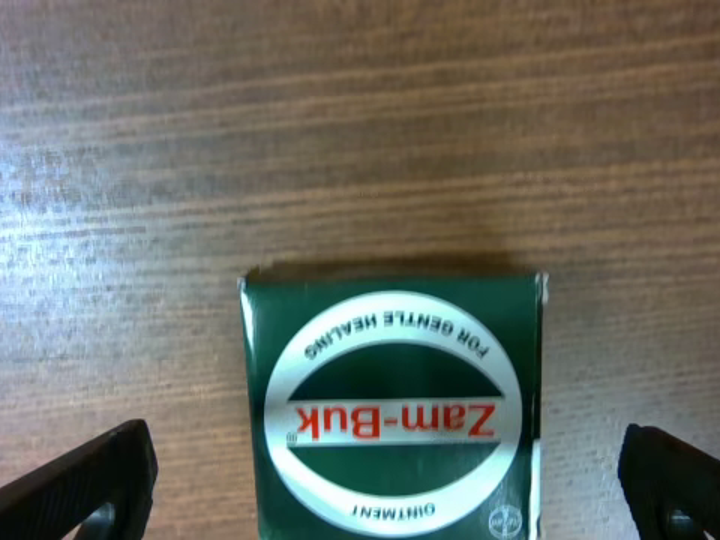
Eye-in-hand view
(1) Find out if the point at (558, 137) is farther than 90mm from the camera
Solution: yes
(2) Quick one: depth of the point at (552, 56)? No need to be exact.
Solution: 117mm
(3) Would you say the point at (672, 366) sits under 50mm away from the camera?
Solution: no
